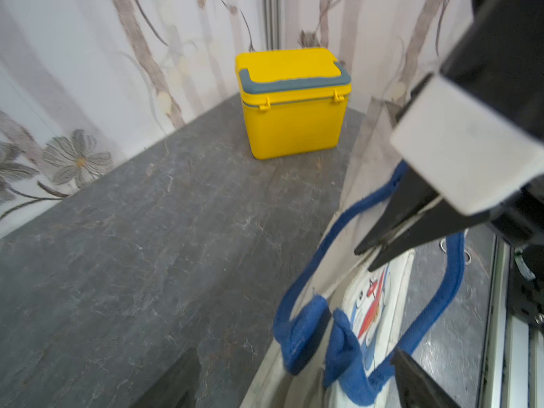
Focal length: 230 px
**Question:** Quick one: depth of pixel (x=307, y=187) in cm?
**Answer:** 42.6

**Question:** Guess how far the closed yellow box at (x=290, y=102) is from the lens. Measure in cm.
**Answer:** 39.0

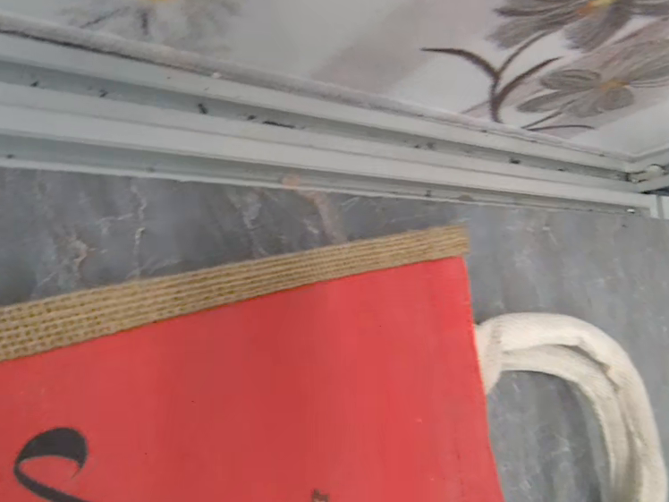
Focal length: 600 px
**Question:** Quick one: depth of the red bag at (x=184, y=416) in cm?
**Answer:** 18.7

**Question:** Guess how far pixel (x=170, y=465) is from the lens. Measure in cm.
**Answer:** 18.2

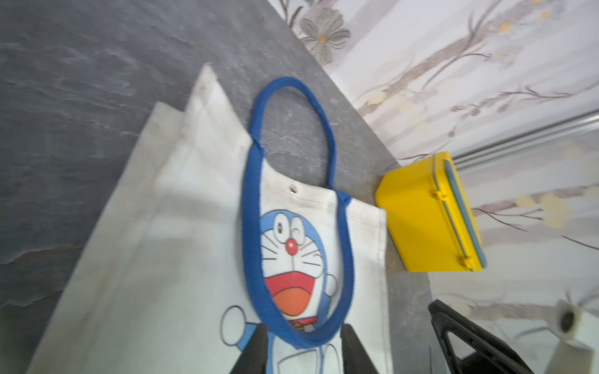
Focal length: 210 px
**Question:** Quick one: depth of pixel (x=168, y=308) in cm?
**Answer:** 13.3

**Question:** Guess how far the blue handle at (x=249, y=227) is from the lens. Measure in cm.
**Answer:** 17.5

